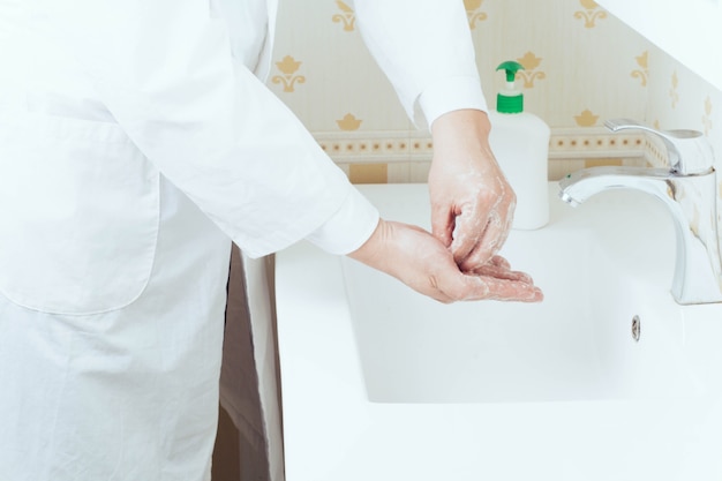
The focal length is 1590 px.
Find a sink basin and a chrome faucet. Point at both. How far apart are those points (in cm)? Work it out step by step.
Sink basin: pixel (533, 332), depth ~ 174.5 cm
Chrome faucet: pixel (679, 202), depth ~ 151.3 cm
Offset in the image plane ~ 17.9 cm
Depth offset = 174.5 - 151.3 = 23.2 cm
Distance = sqrt(offset in the image plane**2 + depth offset**2) = sqrt(17.9**2 + 23.2**2) = 29.3 cm
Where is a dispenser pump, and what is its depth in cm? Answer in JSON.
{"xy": [511, 91], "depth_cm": 178.3}
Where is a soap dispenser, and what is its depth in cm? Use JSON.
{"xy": [521, 151], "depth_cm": 176.2}
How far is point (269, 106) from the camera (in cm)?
144.8
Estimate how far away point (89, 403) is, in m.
1.541
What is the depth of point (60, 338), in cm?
152.1
